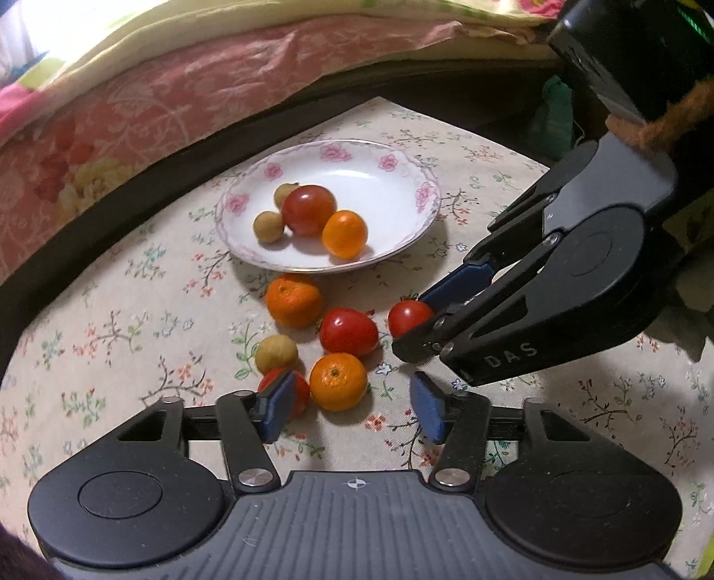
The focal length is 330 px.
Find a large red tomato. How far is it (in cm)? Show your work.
Location: (346, 329)
Edge pixels: (320, 327), (378, 336)
Size in pixels = sqrt((378 - 320)**2 + (336 - 327)**2) = 59 px
True size ~ 3.4 cm
Distance from the camera = focal length * true size / size in pixels = 330 * 3.4 / 59 = 19.0 cm
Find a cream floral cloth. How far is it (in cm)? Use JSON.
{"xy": [164, 315], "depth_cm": 22.9}
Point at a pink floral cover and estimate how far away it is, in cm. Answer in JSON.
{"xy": [164, 119], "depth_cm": 26.7}
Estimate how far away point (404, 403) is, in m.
0.184
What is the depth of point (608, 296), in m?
0.065
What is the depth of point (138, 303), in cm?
23.7
